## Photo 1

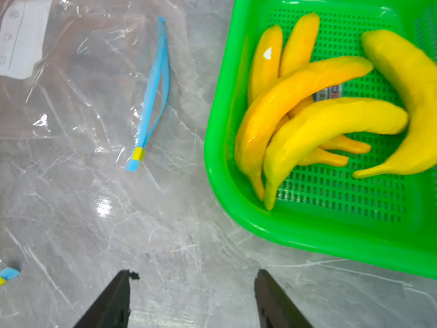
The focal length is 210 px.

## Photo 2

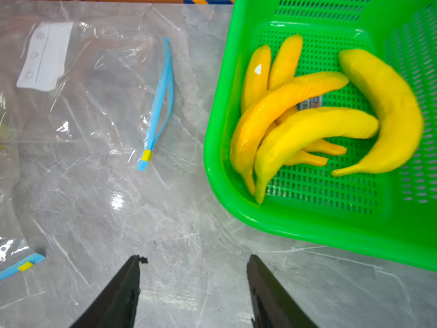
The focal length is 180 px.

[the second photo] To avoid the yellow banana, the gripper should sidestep left.
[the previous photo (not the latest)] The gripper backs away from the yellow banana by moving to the left.
